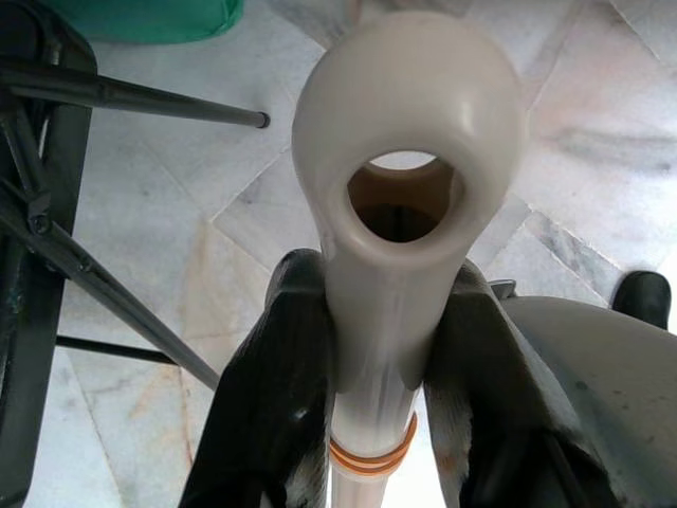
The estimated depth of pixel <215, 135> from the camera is 679mm.
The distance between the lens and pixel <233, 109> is 545mm.
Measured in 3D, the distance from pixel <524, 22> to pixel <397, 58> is 694mm.
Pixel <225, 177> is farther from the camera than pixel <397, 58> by 611mm.
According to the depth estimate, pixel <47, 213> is 277mm from the camera.
